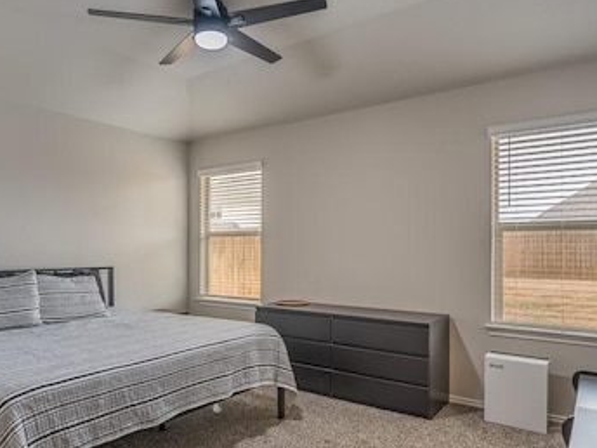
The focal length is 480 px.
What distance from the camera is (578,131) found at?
3739mm

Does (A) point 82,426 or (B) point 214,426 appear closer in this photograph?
(A) point 82,426

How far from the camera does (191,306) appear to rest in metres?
5.86

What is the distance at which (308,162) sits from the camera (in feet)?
16.5

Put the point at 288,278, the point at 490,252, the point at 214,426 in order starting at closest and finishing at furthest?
the point at 214,426, the point at 490,252, the point at 288,278

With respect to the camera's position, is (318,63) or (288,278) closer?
(318,63)

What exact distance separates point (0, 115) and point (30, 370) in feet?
9.09

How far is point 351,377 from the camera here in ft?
13.3

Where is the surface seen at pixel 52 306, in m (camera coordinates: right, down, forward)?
(-2.03, 0.68, 3.78)

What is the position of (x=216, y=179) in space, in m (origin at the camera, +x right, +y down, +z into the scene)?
(-1.01, -0.52, 5.78)

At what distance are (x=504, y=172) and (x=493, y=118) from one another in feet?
1.42

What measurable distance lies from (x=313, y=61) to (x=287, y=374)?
8.22 ft

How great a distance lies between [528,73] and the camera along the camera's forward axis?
3903 mm

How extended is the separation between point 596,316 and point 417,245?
4.51 ft

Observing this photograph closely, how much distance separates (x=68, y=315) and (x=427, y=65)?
3.49m

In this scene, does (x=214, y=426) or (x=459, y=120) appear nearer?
(x=214, y=426)

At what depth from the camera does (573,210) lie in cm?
372

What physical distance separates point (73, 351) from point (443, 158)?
3.22 m

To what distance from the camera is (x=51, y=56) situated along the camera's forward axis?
383 cm

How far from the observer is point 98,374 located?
2.30 metres

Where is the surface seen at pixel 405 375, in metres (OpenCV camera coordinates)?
(0.81, 1.19, 3.81)

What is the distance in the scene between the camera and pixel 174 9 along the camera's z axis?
11.0 ft

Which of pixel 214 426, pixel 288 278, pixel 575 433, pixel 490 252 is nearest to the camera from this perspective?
pixel 575 433
